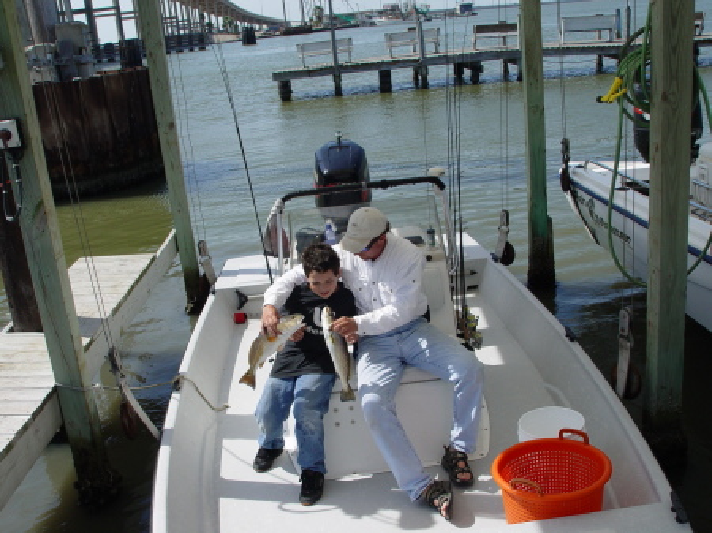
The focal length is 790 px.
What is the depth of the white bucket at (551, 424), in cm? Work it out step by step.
Edge pixels: (517, 424), (585, 423)
Physical span ≈ 36.9 cm
Span in pixels = √((585 - 517)² + (424 - 423)²) = 68 px
Distance = focal length · physical span / span in pixels = 790 · 36.9 / 68 = 428.7 cm
